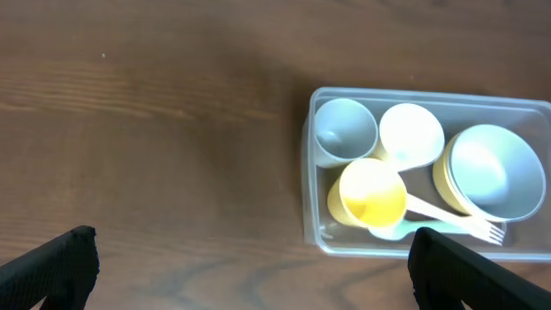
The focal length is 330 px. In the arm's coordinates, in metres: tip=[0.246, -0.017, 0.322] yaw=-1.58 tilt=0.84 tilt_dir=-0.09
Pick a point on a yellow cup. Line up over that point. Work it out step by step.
Yellow cup: at (366, 197)
Going straight down, the gripper lands at: (223, 254)
Error right in the image ≈ 0.166 m
Error up in the image ≈ 0.065 m
Image right, in the arm's axes = (cos(yaw), sin(yaw)) = (cos(-1.58), sin(-1.58)) = (-0.009, -1.000)
Image up, in the arm's axes = (-sin(yaw), cos(yaw)) = (1.000, -0.009)
Move = error right × image right + error up × image up = 0.166 × (-0.009, -1.000) + 0.065 × (1.000, -0.009) = (0.064, -0.167) m
Goal = tip + move = (0.246, -0.017) + (0.064, -0.167) = (0.310, -0.184) m
Distance to move = √(0.064² + (-0.167)²) = 0.179 m
Lined up before the move (within 0.02 m)? 0.179 ≥ 0.02, so no
